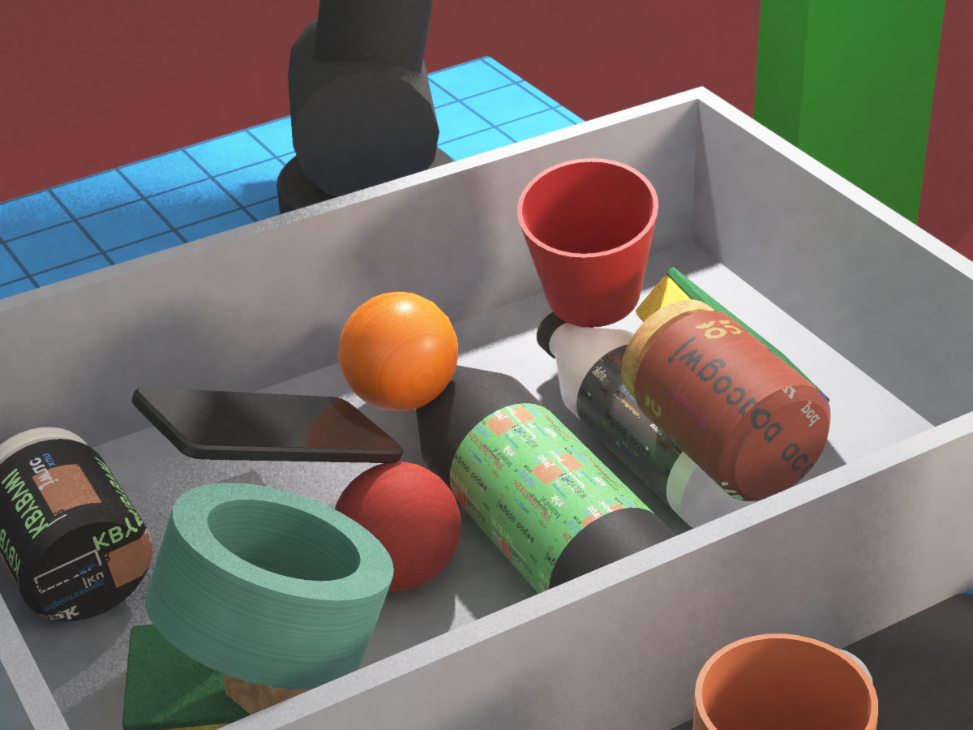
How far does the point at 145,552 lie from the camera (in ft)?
3.228

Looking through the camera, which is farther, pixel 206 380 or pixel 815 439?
pixel 206 380

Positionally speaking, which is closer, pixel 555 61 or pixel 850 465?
pixel 850 465

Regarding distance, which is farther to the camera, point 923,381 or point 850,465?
point 923,381

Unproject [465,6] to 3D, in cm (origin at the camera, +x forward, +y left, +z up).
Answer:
(324.6, 3.8, 65.9)

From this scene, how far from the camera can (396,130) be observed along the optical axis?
1.256m

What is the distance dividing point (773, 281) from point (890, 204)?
3.604 feet

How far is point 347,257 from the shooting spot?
115.0cm

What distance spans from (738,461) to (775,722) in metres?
0.148

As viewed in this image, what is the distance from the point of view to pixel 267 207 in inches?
53.90

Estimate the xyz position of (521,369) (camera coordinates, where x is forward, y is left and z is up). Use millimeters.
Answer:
(1178, -24, -3)

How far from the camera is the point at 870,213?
3.619ft

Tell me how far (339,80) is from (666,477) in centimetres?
39.4

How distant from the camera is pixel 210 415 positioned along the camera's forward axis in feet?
3.083

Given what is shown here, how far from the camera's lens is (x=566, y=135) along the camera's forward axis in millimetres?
1197

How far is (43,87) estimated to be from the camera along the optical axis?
3.027m

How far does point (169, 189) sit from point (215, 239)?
0.313 metres
